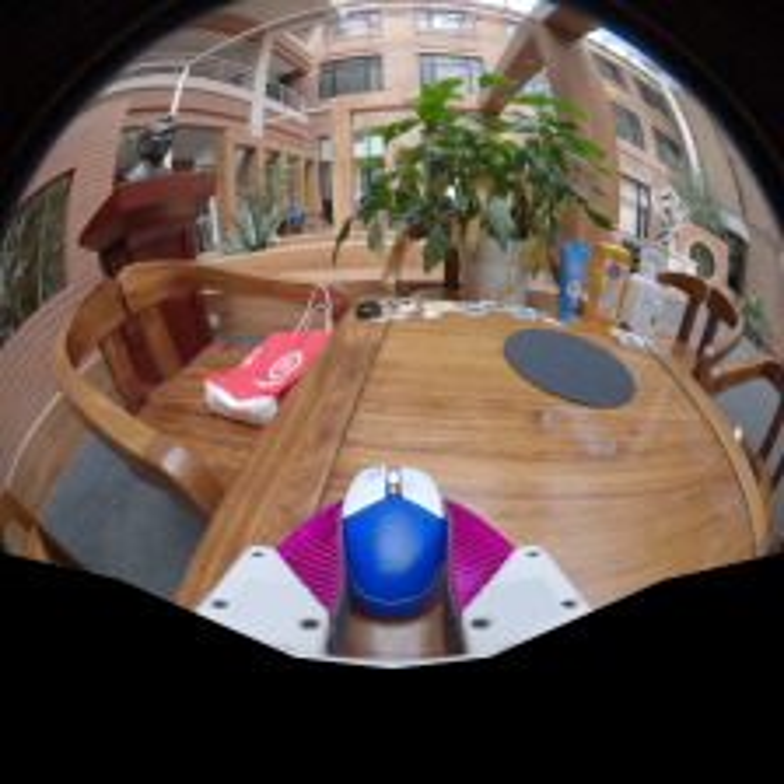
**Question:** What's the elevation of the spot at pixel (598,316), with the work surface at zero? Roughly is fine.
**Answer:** About 0.02 m.

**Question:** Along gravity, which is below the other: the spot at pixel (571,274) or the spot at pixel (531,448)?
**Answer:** The spot at pixel (531,448).

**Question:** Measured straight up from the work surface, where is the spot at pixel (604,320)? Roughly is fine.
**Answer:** About 0.02 m.

